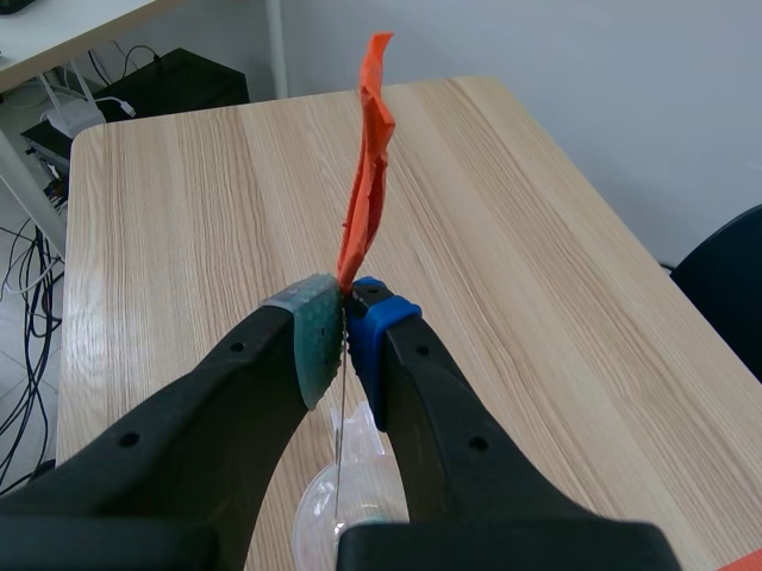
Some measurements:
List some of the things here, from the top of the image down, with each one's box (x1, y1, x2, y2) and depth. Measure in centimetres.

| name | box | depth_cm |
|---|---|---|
| black box | [21, 49, 249, 176] | 114.9 |
| white power adapter | [46, 99, 106, 139] | 101.1 |
| black chair | [670, 205, 762, 381] | 55.6 |
| clear plastic container | [292, 402, 408, 571] | 36.3 |

